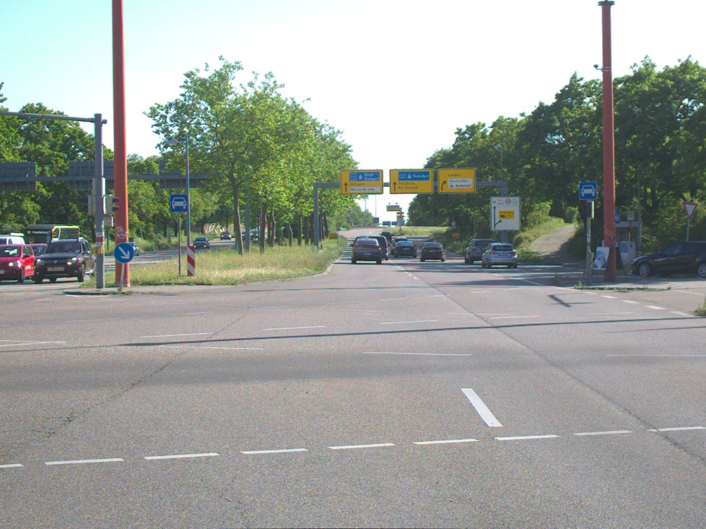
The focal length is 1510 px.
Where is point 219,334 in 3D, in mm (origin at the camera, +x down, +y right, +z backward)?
(1117, -2147, -24343)

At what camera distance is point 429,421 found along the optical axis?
1296 cm

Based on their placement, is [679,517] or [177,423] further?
[177,423]

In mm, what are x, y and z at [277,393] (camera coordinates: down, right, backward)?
(1281, -758, -15131)

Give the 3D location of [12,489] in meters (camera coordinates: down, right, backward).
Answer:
(1.39, -2.12, -9.40)

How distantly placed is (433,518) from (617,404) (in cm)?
610

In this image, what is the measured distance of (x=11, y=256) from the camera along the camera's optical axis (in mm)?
57105

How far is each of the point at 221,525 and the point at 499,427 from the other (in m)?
4.65

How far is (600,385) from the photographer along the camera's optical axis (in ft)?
52.9

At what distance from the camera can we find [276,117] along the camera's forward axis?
79871 mm

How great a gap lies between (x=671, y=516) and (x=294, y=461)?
10.3 feet

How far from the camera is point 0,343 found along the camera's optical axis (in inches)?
877

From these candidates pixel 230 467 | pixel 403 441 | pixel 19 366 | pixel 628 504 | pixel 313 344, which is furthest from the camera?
pixel 313 344

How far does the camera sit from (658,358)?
19.7 m

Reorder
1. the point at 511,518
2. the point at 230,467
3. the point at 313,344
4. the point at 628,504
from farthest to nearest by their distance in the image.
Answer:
the point at 313,344 > the point at 230,467 > the point at 628,504 > the point at 511,518

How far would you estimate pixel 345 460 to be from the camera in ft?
35.2

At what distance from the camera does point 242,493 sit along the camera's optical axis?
947cm

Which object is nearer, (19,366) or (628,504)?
(628,504)

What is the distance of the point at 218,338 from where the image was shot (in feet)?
76.0

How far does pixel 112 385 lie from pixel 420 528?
8.19 meters

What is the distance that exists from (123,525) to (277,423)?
176 inches

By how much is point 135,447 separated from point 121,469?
104cm

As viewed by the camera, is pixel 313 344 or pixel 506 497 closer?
pixel 506 497
